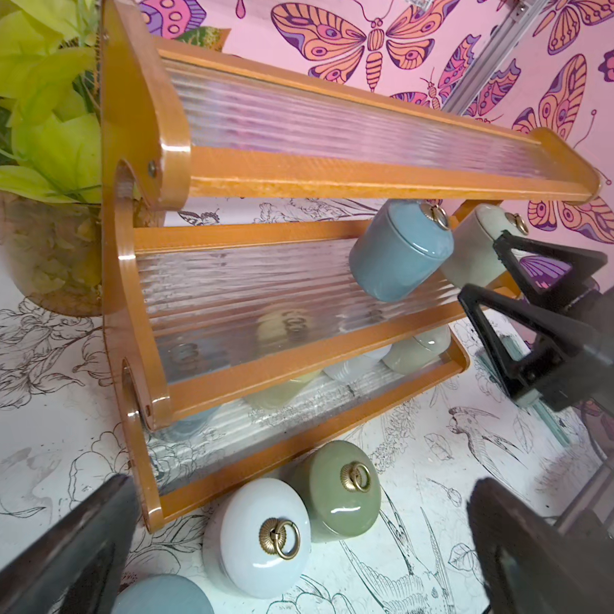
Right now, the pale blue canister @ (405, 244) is 23.8 cm from the gripper tips.
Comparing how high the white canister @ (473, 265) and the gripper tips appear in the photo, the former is higher.
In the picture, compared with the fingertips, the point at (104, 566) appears lower.
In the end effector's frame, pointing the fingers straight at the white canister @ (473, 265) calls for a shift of 19.6 cm right and 5.8 cm down.
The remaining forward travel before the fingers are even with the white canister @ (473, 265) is 31.2 cm.
